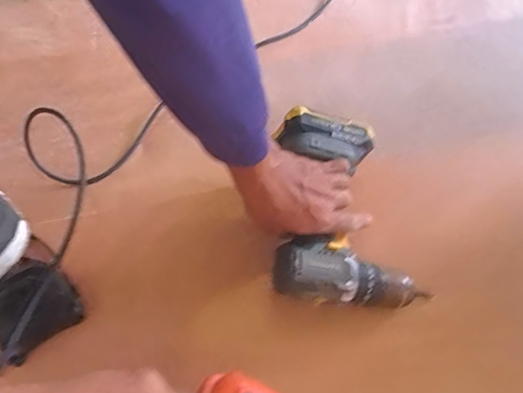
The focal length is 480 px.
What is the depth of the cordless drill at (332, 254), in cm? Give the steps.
Edges: (351, 119), (351, 303)
Physical size ≈ 21.3 cm
Apparent size = 303 − 119 = 184 px
Depth = focal length × physical size / apparent size = 480 × 21.3 / 184 = 55.6 cm
